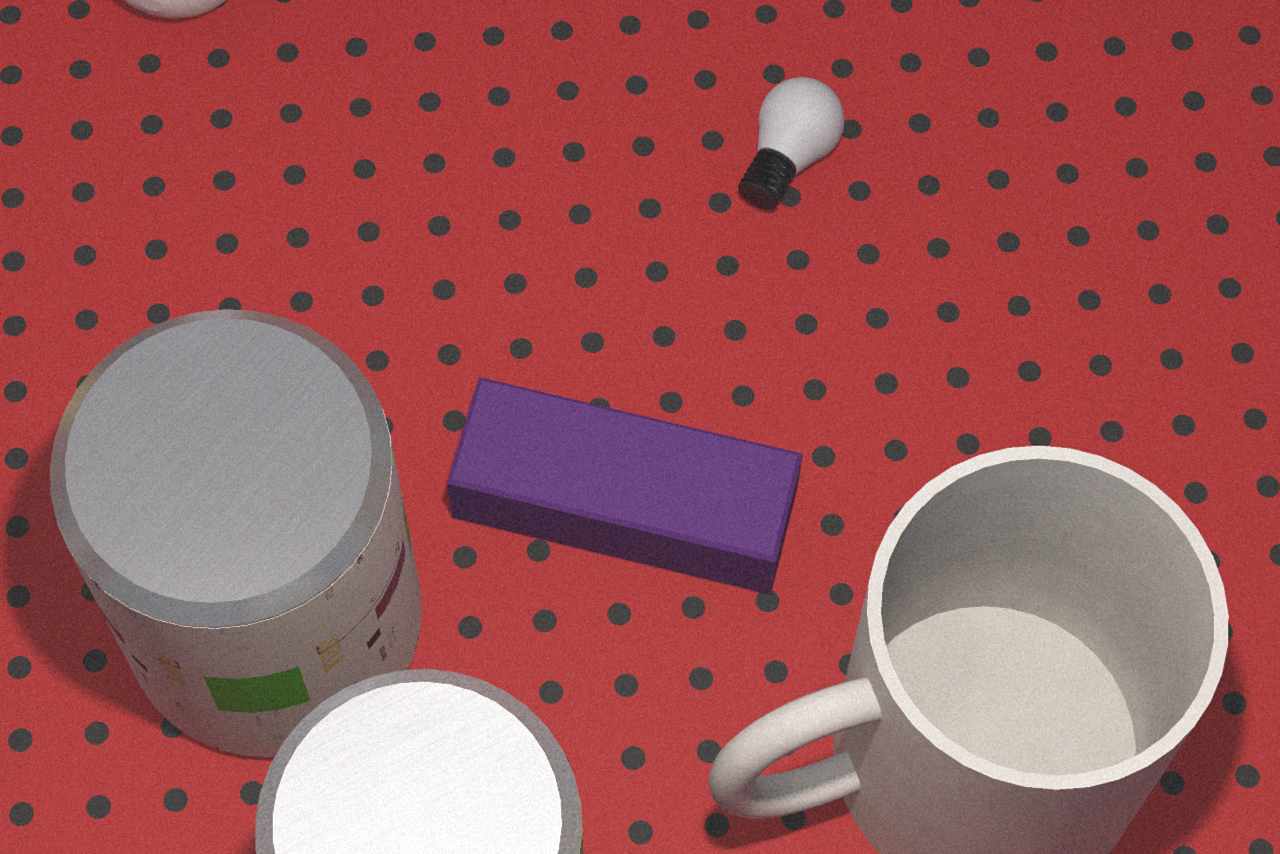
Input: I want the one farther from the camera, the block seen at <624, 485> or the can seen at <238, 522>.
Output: block
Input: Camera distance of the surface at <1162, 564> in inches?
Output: 25.0
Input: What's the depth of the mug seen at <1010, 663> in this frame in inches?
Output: 27.9
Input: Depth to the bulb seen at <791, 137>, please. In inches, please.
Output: 29.4
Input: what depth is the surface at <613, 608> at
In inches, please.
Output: 28.2
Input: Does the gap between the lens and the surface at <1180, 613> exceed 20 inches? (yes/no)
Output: Yes.
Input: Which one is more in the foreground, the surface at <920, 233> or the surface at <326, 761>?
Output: surface at <326, 761>
